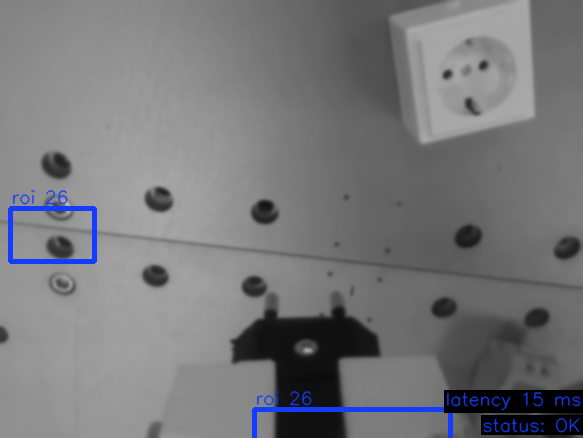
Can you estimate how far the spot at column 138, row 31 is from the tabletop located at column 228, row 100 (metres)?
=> 0.063
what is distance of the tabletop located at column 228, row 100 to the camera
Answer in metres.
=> 0.336
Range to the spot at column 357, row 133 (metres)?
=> 0.346
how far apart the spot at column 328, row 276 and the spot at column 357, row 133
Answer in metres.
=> 0.108
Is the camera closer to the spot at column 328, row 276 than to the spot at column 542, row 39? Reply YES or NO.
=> NO
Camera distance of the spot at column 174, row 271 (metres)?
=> 0.392
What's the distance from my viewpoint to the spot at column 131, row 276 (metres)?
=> 0.394
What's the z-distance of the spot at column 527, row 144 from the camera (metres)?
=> 0.350
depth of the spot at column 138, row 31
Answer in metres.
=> 0.319
